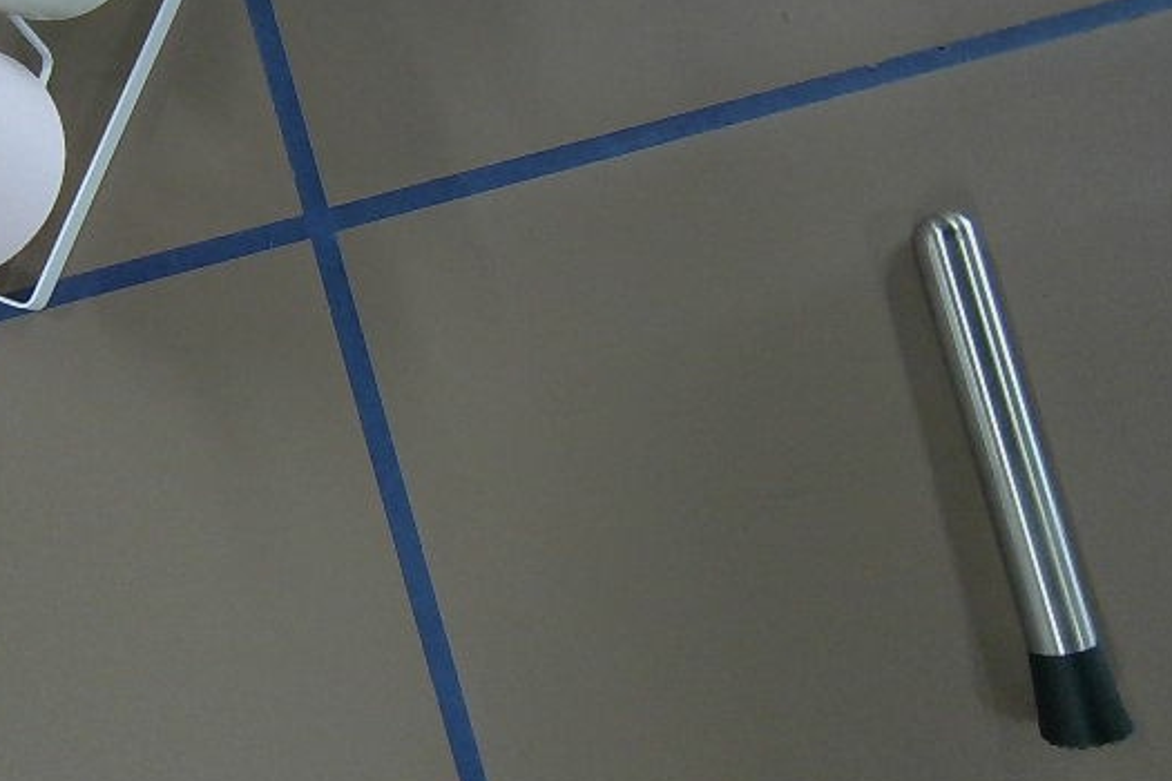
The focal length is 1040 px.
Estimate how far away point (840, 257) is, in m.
0.420
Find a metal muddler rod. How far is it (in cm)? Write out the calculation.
Position in the image: (1079, 704)
Endpoints: (928, 219), (1091, 743)
Span in the image = sqrt((1091 - 928)^2 + (743 - 219)^2) = 549 px
Actual span: about 20.7 cm
Distance from the camera = focal length * actual span / span in the image = 1040 * 20.7 / 549 = 39.2 cm
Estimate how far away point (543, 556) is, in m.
0.403
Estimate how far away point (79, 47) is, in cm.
40.4
